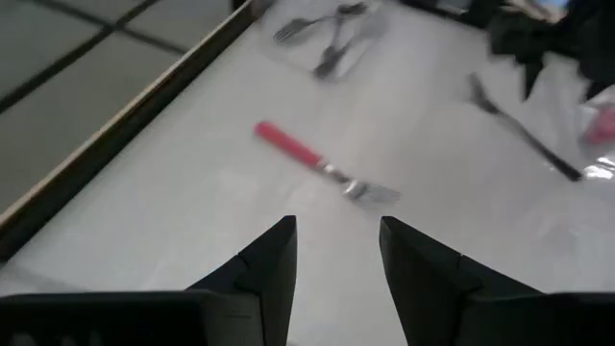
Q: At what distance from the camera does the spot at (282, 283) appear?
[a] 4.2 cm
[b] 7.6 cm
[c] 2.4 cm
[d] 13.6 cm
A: [b]
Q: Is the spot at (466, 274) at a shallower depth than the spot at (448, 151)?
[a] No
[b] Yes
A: [b]
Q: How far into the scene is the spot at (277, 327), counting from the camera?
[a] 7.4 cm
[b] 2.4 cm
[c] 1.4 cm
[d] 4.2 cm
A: [a]
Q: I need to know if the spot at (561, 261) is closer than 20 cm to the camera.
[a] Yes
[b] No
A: [b]
